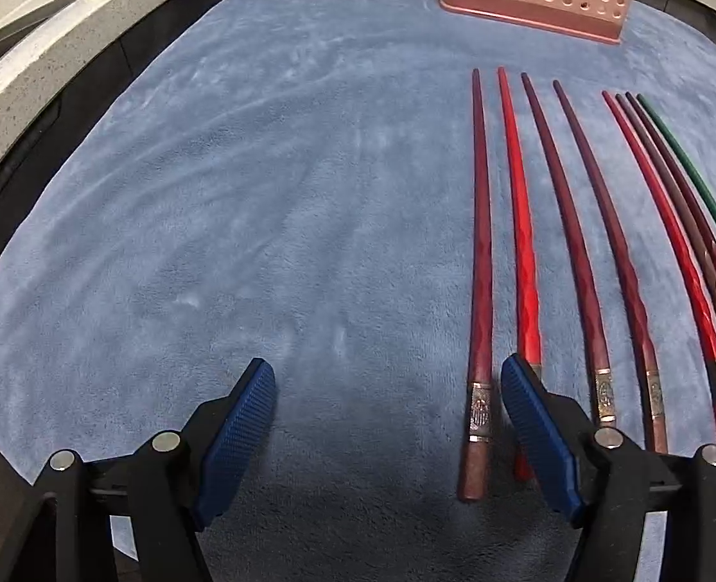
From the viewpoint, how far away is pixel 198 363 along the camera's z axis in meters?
0.137

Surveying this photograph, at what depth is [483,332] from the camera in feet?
0.450

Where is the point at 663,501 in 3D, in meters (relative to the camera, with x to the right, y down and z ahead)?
(0.064, 0.048, 0.057)

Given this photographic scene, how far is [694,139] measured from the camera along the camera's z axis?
0.197 metres

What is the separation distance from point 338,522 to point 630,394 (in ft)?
0.378

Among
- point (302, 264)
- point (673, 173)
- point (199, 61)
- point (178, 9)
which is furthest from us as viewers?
point (178, 9)

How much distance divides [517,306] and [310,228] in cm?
9.0

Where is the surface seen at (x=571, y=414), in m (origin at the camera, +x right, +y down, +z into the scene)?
(0.051, 0.031, 0.083)

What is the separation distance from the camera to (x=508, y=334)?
5.44 inches

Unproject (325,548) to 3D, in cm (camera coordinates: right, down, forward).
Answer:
(-1.1, 8.2, 10.6)

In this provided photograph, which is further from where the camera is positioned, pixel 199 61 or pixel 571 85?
pixel 199 61

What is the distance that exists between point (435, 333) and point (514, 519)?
73mm

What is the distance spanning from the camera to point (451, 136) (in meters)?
0.190

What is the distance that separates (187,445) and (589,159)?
0.714 ft

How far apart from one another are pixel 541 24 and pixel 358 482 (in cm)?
37.1

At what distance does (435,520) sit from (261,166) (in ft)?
0.553

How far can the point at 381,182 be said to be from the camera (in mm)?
175

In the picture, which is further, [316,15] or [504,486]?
[316,15]

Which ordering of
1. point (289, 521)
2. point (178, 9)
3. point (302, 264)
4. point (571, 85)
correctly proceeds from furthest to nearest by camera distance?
point (178, 9) → point (571, 85) → point (302, 264) → point (289, 521)

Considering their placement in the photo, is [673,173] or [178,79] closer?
[673,173]

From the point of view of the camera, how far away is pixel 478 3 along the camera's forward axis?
26.8cm

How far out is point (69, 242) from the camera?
167 millimetres

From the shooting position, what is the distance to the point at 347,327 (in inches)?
5.61
